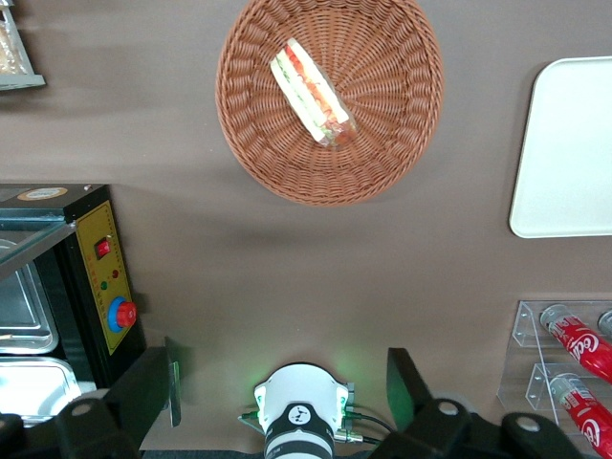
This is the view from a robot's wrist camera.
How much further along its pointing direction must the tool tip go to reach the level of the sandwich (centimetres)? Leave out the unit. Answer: 30.8
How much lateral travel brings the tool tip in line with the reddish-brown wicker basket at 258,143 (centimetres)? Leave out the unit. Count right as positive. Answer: -5.8
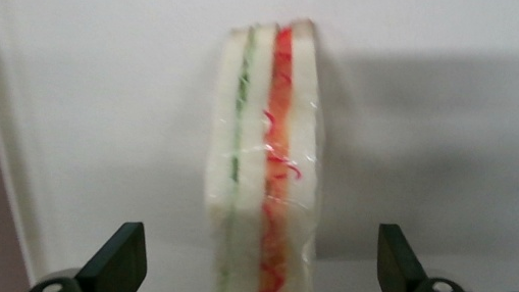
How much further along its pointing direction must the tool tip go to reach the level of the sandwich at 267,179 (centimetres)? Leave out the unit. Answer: 0.8
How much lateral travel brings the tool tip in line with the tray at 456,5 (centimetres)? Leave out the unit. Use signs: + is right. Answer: 9.9
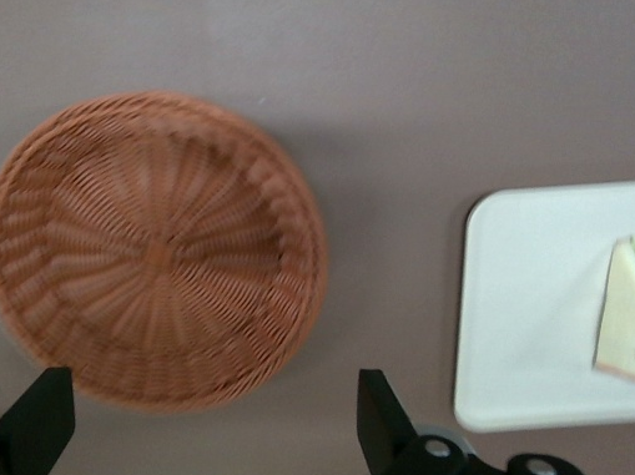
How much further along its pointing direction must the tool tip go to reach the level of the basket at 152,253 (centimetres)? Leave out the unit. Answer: 29.0
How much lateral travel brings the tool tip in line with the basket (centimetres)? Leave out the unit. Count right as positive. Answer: -8.2
